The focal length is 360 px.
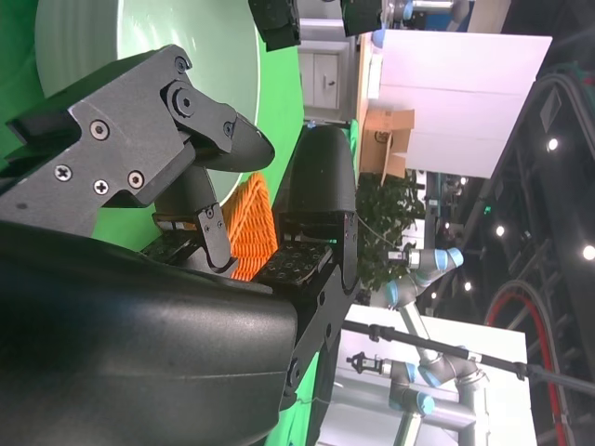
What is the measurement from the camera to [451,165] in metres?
3.033

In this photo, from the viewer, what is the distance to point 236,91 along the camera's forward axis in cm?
34.9

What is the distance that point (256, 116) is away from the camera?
1.151 ft

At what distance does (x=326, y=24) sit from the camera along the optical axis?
2.157m

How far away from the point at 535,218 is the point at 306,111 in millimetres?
4362

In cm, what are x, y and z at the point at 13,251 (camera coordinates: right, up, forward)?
(-5.4, -0.5, 6.6)

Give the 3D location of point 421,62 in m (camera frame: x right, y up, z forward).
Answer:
(0.812, 1.082, 2.435)

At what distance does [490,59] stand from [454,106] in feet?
1.290

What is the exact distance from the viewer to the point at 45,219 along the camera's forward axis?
0.080 metres

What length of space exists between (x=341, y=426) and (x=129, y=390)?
203.8 cm

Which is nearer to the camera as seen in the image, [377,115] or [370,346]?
[370,346]

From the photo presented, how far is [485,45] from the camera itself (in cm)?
224.3

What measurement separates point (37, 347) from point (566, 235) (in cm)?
546.8

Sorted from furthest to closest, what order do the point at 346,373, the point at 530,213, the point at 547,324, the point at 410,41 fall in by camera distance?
the point at 530,213
the point at 547,324
the point at 410,41
the point at 346,373

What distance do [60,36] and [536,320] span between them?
5.948 metres

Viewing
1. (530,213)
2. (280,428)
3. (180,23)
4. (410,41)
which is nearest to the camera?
(180,23)

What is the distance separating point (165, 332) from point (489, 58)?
2.761m

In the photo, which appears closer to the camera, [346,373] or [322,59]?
[346,373]

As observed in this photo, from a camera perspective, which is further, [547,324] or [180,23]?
[547,324]

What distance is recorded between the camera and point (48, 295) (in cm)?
6.3

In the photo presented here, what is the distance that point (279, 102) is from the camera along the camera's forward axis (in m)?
0.724

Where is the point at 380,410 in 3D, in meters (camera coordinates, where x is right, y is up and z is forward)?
(0.370, -0.886, 1.685)

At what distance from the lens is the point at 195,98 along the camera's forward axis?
0.399ft
